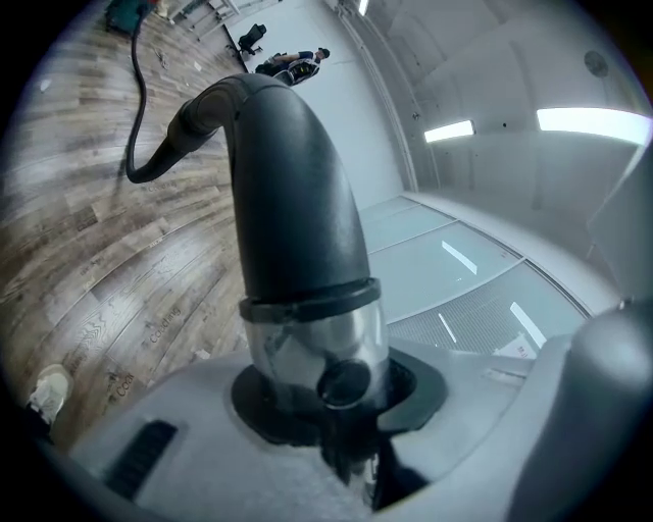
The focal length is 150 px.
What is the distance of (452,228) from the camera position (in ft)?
5.907

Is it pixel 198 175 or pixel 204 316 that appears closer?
pixel 204 316

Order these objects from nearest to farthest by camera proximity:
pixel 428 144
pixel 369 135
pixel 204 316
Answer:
pixel 204 316
pixel 428 144
pixel 369 135

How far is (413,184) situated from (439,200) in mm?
1137

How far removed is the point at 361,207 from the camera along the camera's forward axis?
4.109 meters

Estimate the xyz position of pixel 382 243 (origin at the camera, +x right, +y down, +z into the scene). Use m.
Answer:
(0.723, -0.276, 2.218)

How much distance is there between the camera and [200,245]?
30.74 inches

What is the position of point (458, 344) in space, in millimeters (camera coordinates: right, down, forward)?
(836, 550, 795)

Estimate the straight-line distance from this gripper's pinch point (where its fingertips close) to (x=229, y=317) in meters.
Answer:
1.008

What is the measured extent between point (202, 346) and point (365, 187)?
433.1cm

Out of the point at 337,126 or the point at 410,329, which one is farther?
the point at 337,126

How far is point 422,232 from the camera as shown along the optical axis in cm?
200.8

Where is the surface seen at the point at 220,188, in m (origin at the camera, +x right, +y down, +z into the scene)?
(-0.942, -0.622, 1.067)

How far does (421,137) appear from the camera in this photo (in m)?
2.843

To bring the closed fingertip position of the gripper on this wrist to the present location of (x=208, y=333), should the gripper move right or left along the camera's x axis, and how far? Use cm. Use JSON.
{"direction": "left", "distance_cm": 66.8}

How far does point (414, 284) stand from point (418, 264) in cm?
30.7

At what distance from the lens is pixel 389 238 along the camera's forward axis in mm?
2252

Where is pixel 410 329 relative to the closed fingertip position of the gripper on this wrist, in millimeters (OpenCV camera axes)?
(575, 459, 933)

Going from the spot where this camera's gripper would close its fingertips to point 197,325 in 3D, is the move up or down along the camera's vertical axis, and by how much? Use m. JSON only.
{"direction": "down", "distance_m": 0.273}

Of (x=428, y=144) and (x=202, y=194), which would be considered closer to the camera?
(x=202, y=194)

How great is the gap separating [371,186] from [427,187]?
1.514 m

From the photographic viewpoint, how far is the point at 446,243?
5.346 ft

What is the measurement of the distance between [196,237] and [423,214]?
119.61 inches

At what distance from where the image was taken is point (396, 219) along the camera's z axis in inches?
105.46

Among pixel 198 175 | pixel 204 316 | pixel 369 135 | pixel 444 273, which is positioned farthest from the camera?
pixel 369 135

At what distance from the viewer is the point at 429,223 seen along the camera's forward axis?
6.999 ft

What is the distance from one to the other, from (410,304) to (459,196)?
2766 mm
